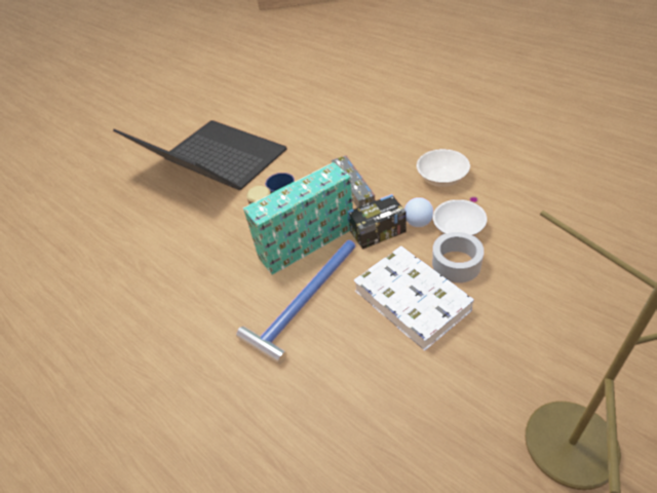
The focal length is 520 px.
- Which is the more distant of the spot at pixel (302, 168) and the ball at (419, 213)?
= spot at pixel (302, 168)
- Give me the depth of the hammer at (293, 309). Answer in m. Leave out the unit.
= 1.1
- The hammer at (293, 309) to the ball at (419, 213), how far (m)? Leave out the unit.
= 0.4
